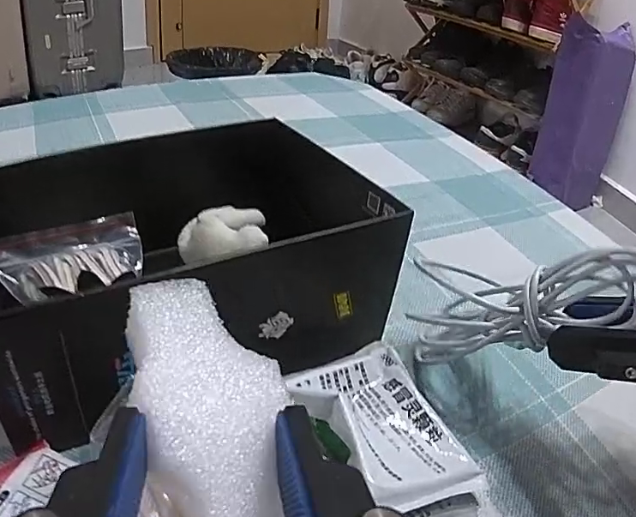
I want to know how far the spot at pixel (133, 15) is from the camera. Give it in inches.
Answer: Depth: 81.8 in.
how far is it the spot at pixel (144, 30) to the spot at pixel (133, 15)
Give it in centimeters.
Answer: Just about 9.0 cm.
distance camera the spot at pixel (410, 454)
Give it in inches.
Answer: Looks like 7.3 in.
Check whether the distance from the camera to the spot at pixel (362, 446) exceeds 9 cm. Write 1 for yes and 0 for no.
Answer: 1
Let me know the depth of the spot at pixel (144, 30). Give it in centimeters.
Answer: Somewhere near 214.5 cm.
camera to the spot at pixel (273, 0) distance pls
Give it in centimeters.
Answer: Its depth is about 236.8 cm.
